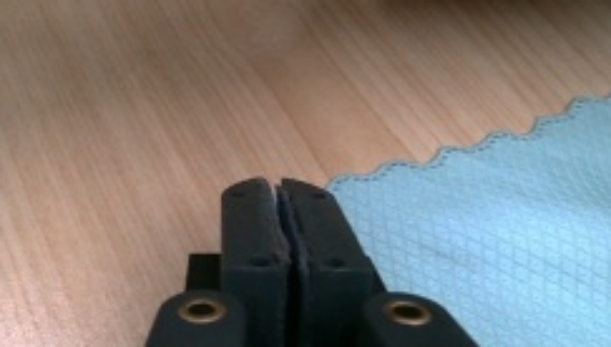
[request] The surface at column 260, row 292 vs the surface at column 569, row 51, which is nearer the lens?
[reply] the surface at column 260, row 292
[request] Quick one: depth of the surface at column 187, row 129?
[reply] 12.7 cm
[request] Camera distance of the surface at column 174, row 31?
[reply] 14.2 cm
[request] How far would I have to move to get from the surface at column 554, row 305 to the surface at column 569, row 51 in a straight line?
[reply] 7.8 cm
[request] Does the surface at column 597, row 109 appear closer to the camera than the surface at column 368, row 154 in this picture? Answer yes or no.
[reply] no
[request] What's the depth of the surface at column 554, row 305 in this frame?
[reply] 12.2 cm
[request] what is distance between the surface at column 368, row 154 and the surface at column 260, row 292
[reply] 6.5 cm
